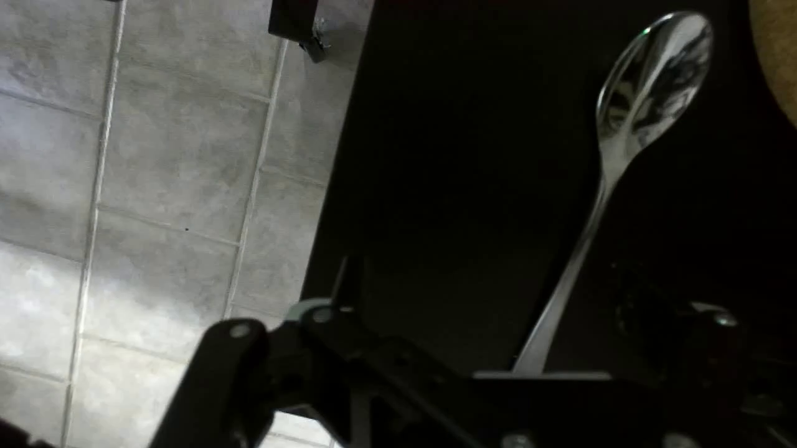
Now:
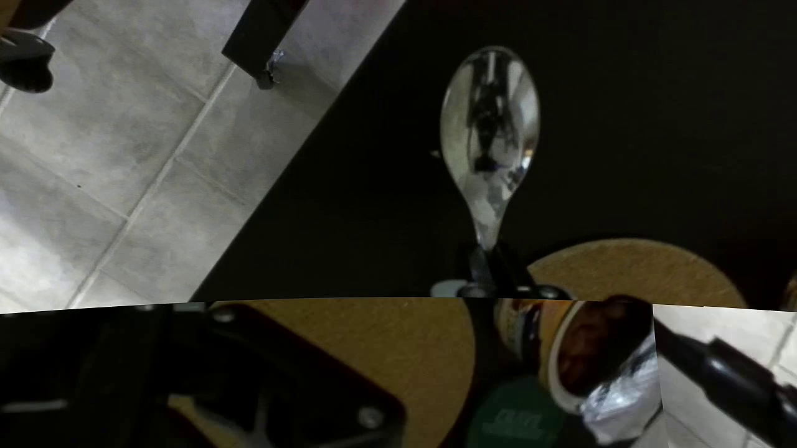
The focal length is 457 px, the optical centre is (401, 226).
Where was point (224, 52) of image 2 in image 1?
[270, 32]
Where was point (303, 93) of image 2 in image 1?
[356, 53]
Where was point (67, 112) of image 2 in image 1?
[154, 162]
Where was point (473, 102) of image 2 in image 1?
moved
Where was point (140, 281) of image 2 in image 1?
[270, 302]
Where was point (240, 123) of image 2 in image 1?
[307, 109]
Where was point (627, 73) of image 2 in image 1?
out of view
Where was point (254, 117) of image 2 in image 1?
[319, 97]
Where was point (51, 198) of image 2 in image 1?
[168, 249]
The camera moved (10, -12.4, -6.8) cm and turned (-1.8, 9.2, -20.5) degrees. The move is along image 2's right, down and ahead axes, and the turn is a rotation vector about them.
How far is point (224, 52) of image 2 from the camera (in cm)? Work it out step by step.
Same point in image 1: (270, 32)
Lens distortion: small
Without the rotation = (270, 32) rotated by (1.8, -9.2, 20.5) degrees = (271, -44)
Disparity in y = -44 - 52 = -96 px
Pixels from centre = -44 - 226 = -270 px
Depth = (focal length · move down - pixels from centre · move ahead) / disparity = (457 · (-12.4) - (-270) · (-6.8)) / (-96) = (-5666.8 - 1836) / (-96) = -7502.8 / (-96) = 78.2 cm
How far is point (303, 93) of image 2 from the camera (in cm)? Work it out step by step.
Same point in image 1: (356, 53)
Lens distortion: small
Without the rotation = (356, 53) rotated by (1.8, -9.2, 20.5) degrees = (350, 15)
Disparity in y = 15 - 93 = -78 px
Pixels from centre = 15 - 226 = -211 px
Depth = (focal length · move down - pixels from centre · move ahead) / disparity = (457 · (-12.4) - (-211) · (-6.8)) / (-78) = (-5666.8 - 1434.8) / (-78) = -7101.6 / (-78) = 91.0 cm
